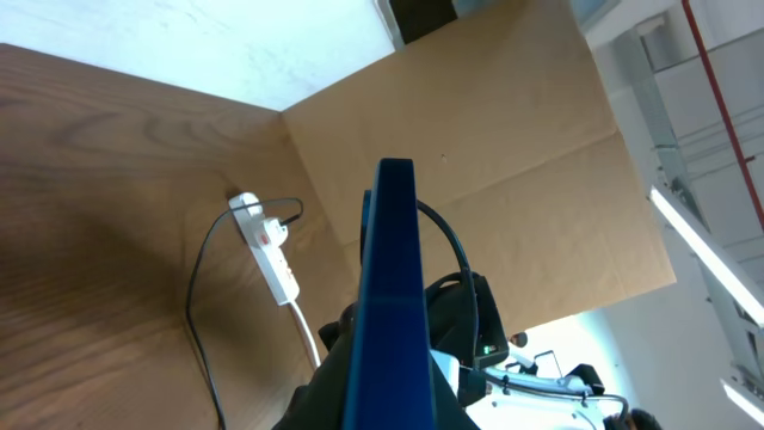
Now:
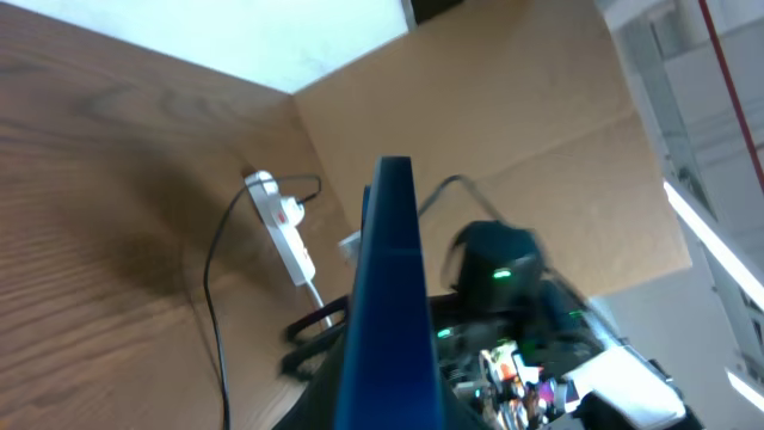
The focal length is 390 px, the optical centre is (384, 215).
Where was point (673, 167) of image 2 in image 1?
[666, 179]
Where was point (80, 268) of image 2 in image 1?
[54, 299]
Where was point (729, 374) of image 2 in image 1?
[725, 386]
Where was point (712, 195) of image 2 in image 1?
[703, 206]
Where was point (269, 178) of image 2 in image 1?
[253, 200]
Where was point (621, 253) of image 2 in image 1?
[606, 270]
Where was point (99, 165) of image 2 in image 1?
[78, 195]
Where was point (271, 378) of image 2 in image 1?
[250, 400]
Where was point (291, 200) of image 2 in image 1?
[275, 221]
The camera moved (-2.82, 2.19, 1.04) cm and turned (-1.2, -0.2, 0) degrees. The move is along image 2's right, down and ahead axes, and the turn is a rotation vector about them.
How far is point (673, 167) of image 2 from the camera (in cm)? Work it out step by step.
In image 1: (666, 179)
Lens distortion: small
Corrected for the turn = (666, 179) rotated by (1.2, 0.2, 0) degrees = (669, 171)
Parallax in x = 669 - 673 = -4 px, too small to triangulate
Depth by eye ≈ 307.1 cm
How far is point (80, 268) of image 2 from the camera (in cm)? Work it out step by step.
In image 1: (54, 299)
Lens distortion: small
Corrected for the turn = (54, 299) rotated by (1.2, 0.2, 0) degrees = (58, 290)
Parallax in x = 58 - 80 = -22 px
Pixels from centre = 58 - 384 = -326 px
Depth = (focal length * move right - pixels from centre * move ahead) / parallax = (390 * (-2.82) - (-326) * 1.04) / (-22) = (-1099.8 - (-339.04)) / (-22) = -760.76 / (-22) = 34.6 cm
